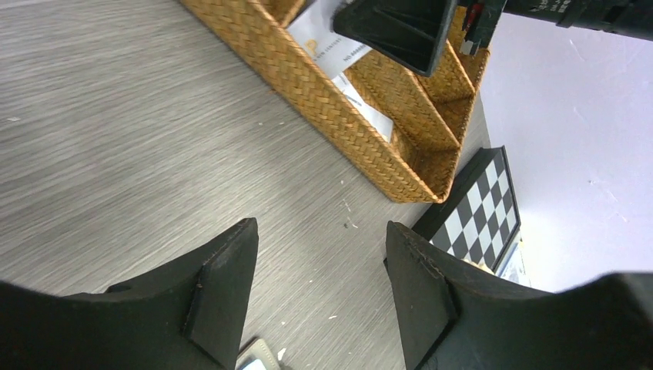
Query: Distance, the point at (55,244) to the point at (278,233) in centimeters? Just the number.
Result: 15.4
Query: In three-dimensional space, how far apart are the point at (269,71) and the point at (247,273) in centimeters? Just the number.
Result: 17.9
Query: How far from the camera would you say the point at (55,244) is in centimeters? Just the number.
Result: 18.9
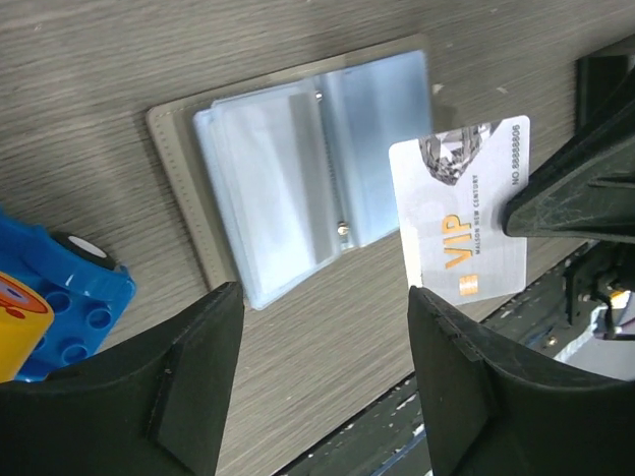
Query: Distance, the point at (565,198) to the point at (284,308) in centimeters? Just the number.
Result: 14.9
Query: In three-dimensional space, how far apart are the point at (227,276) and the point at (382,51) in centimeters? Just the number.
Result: 14.2
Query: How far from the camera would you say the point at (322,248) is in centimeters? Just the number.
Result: 23.2
